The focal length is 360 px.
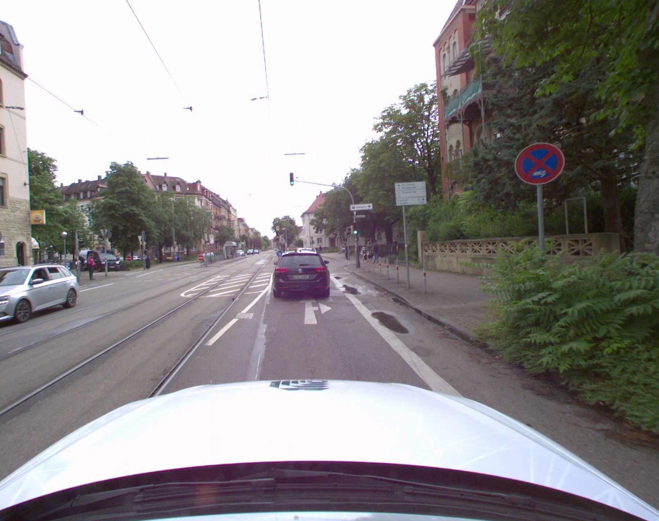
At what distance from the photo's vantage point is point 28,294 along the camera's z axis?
8.48m

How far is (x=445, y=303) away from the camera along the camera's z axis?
9.53 m

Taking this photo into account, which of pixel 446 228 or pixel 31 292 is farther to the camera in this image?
pixel 446 228

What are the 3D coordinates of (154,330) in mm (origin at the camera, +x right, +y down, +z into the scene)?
(-3489, 1362, 6781)

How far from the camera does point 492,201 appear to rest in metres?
12.0

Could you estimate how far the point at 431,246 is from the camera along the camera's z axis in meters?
18.1

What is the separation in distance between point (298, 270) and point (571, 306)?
22.2 ft

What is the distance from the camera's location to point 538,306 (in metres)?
4.55

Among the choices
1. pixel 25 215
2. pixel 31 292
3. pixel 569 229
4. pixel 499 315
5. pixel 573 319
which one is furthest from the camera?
pixel 25 215

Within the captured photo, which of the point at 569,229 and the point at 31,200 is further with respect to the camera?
the point at 31,200

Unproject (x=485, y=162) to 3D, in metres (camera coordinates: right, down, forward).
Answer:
(4.12, -2.62, 9.93)

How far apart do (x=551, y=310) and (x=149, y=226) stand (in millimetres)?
46753

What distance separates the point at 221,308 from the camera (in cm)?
922

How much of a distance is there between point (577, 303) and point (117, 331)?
737 cm

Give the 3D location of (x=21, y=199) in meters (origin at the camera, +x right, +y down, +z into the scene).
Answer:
(-22.52, -4.40, 23.53)

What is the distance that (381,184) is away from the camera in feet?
102

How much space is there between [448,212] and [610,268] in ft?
52.3

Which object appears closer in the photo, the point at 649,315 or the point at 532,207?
the point at 649,315

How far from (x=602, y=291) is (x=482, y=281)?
1.32 m

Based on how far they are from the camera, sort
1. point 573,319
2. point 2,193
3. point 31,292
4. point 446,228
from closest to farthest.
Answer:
point 573,319
point 31,292
point 446,228
point 2,193

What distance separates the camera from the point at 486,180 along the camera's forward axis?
9.78 m

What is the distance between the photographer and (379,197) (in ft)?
103

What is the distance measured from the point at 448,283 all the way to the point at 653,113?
339 inches
